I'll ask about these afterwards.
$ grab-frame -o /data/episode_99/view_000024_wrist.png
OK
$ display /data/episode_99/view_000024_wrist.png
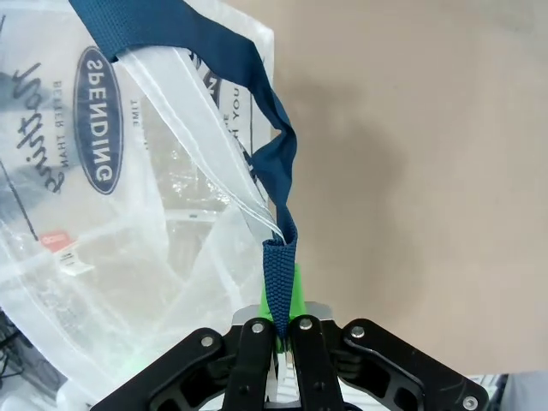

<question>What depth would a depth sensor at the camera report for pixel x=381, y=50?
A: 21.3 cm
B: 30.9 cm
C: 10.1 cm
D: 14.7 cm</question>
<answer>B: 30.9 cm</answer>
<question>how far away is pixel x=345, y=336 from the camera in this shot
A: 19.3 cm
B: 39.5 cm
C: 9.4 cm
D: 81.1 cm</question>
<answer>C: 9.4 cm</answer>
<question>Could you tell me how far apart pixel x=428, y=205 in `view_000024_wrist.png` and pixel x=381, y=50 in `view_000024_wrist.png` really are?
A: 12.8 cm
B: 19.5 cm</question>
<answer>B: 19.5 cm</answer>
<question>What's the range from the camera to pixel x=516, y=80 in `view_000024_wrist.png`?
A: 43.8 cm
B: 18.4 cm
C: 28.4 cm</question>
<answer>C: 28.4 cm</answer>
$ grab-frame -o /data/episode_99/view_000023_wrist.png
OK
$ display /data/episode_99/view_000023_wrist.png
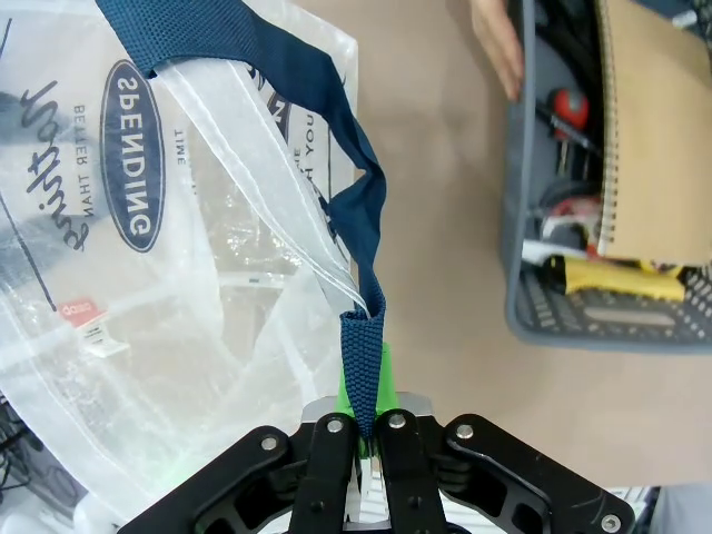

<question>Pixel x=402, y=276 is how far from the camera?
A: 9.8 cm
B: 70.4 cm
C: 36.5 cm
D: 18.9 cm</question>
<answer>C: 36.5 cm</answer>
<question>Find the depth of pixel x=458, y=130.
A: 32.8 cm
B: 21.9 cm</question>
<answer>A: 32.8 cm</answer>
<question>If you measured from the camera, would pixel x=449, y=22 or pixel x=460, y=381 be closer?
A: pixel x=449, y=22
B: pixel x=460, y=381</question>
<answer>A: pixel x=449, y=22</answer>
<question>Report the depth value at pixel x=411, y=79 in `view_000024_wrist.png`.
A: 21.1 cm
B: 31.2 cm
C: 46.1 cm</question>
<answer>B: 31.2 cm</answer>
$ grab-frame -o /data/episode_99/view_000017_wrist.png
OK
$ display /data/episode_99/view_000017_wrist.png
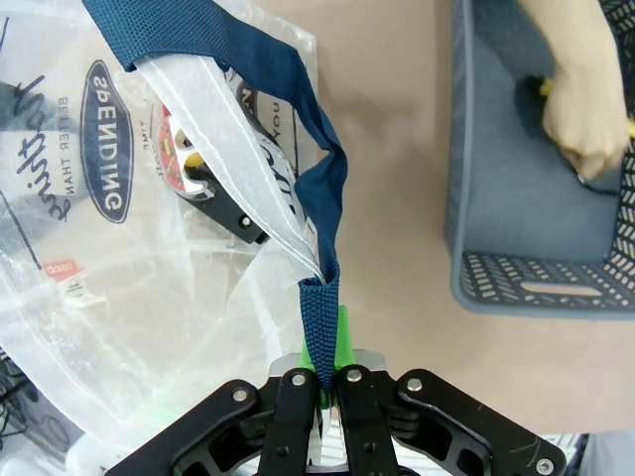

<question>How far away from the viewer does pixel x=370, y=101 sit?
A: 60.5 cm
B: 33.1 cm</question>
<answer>B: 33.1 cm</answer>
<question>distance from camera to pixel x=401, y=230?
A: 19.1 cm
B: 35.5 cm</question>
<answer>B: 35.5 cm</answer>
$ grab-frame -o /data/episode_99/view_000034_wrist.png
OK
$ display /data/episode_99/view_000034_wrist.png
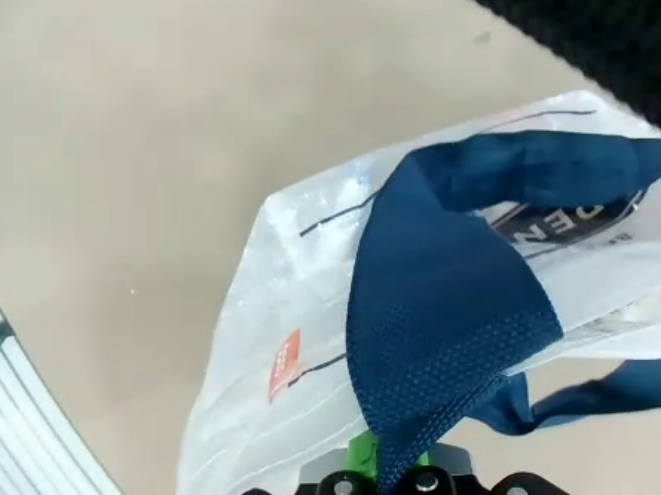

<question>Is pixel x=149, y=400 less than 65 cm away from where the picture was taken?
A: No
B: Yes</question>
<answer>B: Yes</answer>
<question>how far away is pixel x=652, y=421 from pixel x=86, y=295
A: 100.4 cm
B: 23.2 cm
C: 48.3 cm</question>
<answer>C: 48.3 cm</answer>
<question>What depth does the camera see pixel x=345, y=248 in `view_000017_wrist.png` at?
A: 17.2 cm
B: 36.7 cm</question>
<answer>B: 36.7 cm</answer>
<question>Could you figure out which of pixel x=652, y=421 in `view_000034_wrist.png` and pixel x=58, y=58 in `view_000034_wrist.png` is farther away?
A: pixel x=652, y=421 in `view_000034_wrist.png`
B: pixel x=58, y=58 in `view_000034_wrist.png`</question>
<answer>A: pixel x=652, y=421 in `view_000034_wrist.png`</answer>
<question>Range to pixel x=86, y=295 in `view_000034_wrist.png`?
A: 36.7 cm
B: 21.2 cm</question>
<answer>A: 36.7 cm</answer>
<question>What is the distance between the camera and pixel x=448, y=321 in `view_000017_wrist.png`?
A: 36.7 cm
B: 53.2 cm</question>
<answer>A: 36.7 cm</answer>
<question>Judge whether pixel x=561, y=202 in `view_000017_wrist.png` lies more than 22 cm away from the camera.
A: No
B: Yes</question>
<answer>B: Yes</answer>
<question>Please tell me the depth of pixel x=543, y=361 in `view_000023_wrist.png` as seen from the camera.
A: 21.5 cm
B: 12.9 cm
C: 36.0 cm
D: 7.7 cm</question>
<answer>C: 36.0 cm</answer>
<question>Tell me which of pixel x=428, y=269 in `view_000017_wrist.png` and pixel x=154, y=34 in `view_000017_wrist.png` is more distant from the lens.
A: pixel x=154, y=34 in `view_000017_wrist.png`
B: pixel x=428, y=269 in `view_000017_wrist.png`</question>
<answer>B: pixel x=428, y=269 in `view_000017_wrist.png`</answer>
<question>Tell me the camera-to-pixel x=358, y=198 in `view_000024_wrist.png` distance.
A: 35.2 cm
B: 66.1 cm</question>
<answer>A: 35.2 cm</answer>
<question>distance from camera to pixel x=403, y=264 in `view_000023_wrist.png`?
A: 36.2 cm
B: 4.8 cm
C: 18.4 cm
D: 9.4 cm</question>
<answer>A: 36.2 cm</answer>
